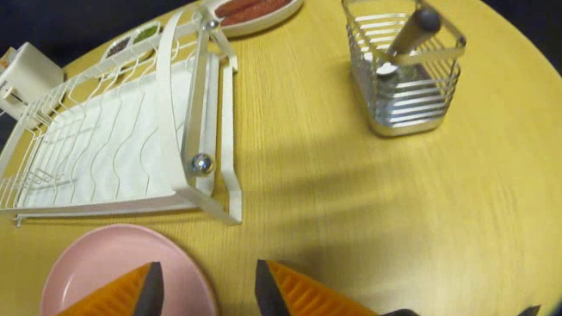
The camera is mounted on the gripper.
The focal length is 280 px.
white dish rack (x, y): (107,133)
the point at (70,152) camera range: 35.3 centimeters
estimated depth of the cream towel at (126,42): not in the image
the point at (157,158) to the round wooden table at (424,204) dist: 27.2 centimeters
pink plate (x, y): (107,272)
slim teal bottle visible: no
